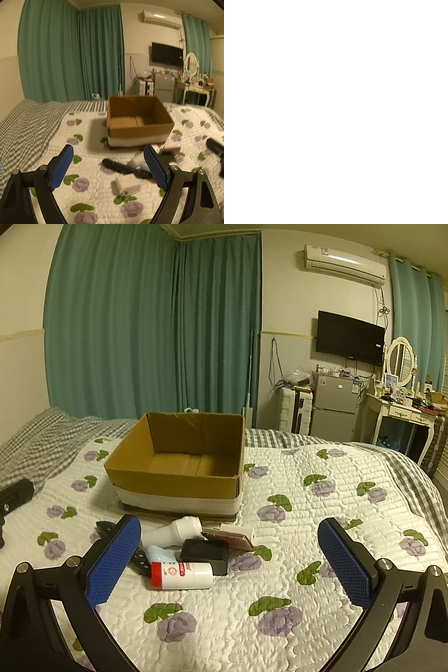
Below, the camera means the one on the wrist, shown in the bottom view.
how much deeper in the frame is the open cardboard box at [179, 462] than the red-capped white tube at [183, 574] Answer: 26.1 cm
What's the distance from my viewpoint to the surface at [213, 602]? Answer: 20.1 cm
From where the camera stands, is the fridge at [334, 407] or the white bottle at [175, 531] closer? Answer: the white bottle
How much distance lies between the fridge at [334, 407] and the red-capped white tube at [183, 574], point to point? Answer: 181.0 cm
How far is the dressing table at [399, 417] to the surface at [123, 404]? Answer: 232.9 cm
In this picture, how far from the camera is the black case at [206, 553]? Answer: 26.2 cm
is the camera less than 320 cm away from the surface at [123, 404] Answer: yes
